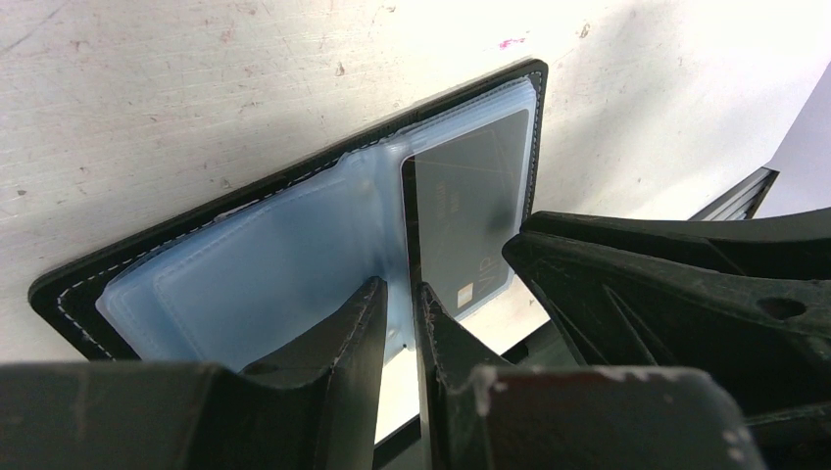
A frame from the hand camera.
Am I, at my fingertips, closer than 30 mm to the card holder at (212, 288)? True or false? False.
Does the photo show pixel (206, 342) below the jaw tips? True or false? True.
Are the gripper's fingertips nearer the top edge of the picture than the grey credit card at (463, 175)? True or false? False.
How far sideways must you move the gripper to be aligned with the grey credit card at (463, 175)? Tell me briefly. Maybe 22 mm right.
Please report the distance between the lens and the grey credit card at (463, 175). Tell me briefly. Somewhere near 143 mm.
